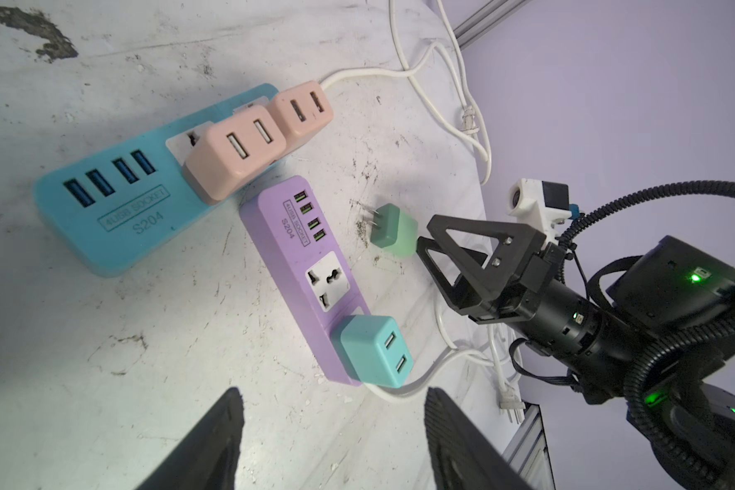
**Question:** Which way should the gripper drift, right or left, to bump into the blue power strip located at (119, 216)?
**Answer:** left

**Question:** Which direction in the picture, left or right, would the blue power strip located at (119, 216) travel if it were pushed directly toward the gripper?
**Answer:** right

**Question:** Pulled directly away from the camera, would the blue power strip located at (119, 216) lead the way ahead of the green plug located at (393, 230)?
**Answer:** no

